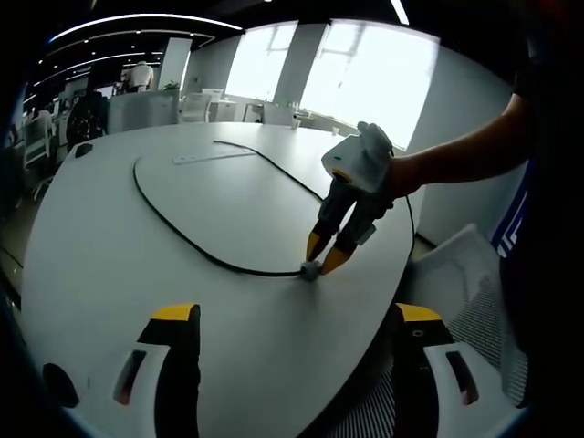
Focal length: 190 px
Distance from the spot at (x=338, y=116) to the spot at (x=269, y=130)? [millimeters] It's about 1876 mm.
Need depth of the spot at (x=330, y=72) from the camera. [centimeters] Estimated at 231.8 cm.
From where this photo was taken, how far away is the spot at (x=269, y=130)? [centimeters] Roughly 115.0 cm.
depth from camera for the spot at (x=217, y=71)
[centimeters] It's roughly 381.4 cm from the lens.
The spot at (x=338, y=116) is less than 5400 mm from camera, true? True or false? true
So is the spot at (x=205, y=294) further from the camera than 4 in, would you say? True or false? true
